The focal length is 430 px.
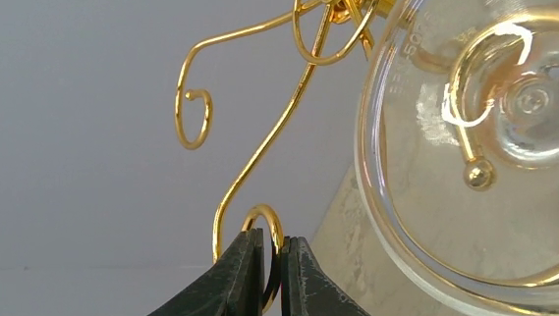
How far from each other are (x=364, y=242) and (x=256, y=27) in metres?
0.314

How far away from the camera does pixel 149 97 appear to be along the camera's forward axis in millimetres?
456

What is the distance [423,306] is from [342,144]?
237 millimetres

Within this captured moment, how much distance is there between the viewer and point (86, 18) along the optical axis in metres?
0.397

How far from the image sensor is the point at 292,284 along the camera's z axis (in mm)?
97

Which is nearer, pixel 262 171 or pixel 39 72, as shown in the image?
pixel 39 72

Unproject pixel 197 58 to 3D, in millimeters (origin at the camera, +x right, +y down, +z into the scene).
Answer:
(-86, -105, 456)

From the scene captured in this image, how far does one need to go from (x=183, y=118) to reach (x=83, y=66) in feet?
0.368

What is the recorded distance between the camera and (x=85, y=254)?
519 mm

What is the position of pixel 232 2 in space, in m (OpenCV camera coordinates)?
(-0.048, -0.158, 0.439)

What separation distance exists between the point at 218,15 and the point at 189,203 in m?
0.236

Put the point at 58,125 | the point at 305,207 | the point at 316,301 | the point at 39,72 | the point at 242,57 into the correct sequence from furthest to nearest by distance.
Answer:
the point at 305,207, the point at 242,57, the point at 58,125, the point at 39,72, the point at 316,301

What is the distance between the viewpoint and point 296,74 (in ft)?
1.676

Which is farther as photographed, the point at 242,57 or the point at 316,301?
the point at 242,57

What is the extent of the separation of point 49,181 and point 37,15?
17.1 cm

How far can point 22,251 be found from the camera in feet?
1.586

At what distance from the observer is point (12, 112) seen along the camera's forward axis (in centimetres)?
41.2

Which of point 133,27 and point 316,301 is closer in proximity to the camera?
point 316,301

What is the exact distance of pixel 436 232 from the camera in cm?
47.7

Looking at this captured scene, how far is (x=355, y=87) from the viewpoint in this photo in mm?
552

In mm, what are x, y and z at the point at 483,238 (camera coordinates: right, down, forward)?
(214, 85, 431)

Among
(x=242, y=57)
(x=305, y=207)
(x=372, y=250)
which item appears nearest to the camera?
(x=242, y=57)

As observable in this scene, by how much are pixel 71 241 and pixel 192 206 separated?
0.145 meters
